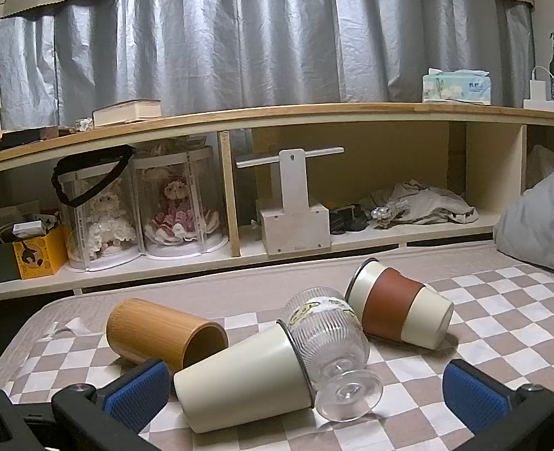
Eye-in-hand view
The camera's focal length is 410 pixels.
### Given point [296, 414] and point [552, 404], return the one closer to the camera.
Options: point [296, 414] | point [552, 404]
point [552, 404]

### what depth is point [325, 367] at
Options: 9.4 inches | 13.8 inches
13.8 inches

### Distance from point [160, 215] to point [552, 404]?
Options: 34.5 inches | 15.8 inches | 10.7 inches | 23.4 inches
34.5 inches

